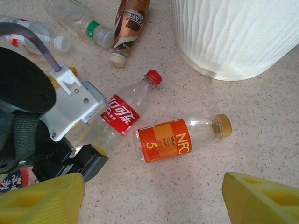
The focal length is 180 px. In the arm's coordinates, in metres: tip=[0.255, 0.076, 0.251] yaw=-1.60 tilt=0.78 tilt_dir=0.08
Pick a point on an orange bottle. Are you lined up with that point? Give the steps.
Orange bottle: pixel (172, 140)
Going straight down, the gripper lands at: (167, 176)
Gap right in the picture ≈ 0.011 m
Gap up in the picture ≈ 0.052 m
Picture right, in the arm's axes = (cos(yaw), sin(yaw)) = (cos(-1.60), sin(-1.60)) = (-0.029, -1.000)
Picture up, in the arm's axes = (-sin(yaw), cos(yaw)) = (1.000, -0.029)
Move = gap right × picture right + gap up × picture up = 0.011 × (-0.029, -1.000) + 0.052 × (1.000, -0.029) = (0.052, -0.013) m
Goal = tip + move = (0.255, 0.076) + (0.052, -0.013) = (0.307, 0.063) m
Length of the move = √(0.052² + (-0.013)²) = 0.054 m
Lined up (within 0.02 m)? 0.054 ≥ 0.02, so no
